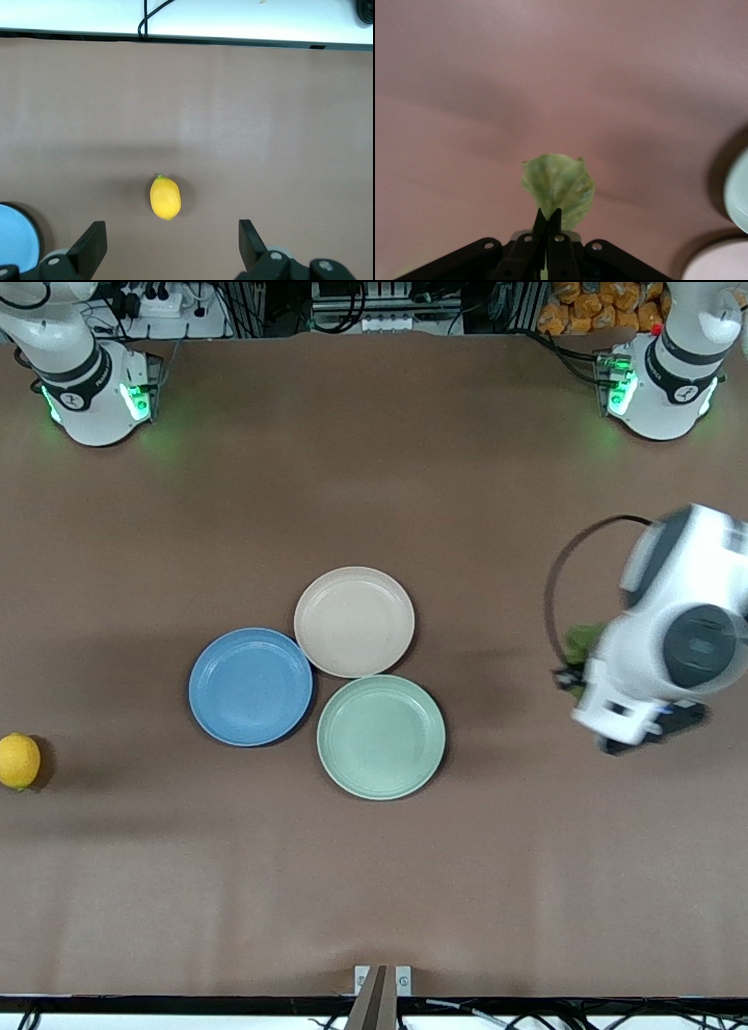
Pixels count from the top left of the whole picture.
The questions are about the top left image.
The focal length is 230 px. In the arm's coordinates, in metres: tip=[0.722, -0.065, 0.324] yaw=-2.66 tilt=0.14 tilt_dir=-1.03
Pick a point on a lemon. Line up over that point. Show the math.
Lemon: at (165, 198)
Spot straight below the gripper: (183, 171)
Error right in the picture ≈ -0.033 m
Error up in the picture ≈ -0.045 m
Picture right, in the arm's axes = (cos(yaw), sin(yaw)) = (cos(-2.66), sin(-2.66)) = (-0.886, -0.463)
Picture up, in the arm's axes = (-sin(yaw), cos(yaw)) = (0.463, -0.886)
Move = error right · picture right + error up · picture up = -0.033 · (-0.886, -0.463) + (-0.045) · (0.463, -0.886) = (0.008, 0.055) m
Goal = tip + move = (0.722, -0.065) + (0.008, 0.055) = (0.730, -0.010) m
Distance to move = √(0.008² + 0.055²) = 0.056 m
Lined up to begin with (within 0.02 m)? 0.056 ≥ 0.02, so no
